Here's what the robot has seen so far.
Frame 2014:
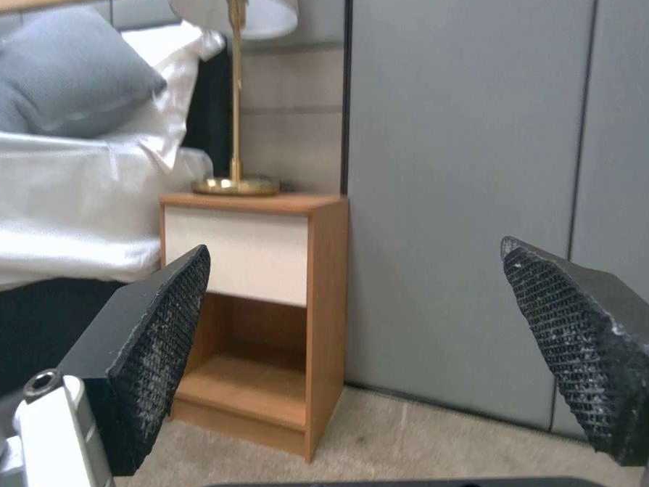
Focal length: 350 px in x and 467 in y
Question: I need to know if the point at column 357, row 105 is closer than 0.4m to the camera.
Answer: nope

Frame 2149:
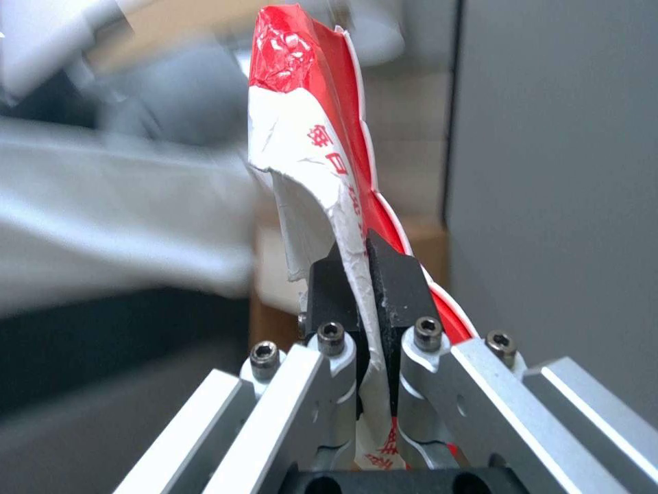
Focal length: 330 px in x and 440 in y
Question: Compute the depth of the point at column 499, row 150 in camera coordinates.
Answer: 0.771m

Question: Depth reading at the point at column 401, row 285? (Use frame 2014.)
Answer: 0.968m

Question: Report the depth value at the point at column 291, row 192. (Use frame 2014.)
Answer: 1.041m

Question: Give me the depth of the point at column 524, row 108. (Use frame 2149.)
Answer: 0.737m

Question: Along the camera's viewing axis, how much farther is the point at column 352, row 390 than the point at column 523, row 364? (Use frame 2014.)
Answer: 0.167m

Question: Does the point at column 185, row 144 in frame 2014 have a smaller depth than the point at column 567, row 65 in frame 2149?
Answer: nope

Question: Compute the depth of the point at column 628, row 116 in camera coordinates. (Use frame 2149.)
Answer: 0.631m

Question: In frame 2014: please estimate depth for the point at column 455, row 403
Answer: 0.958m

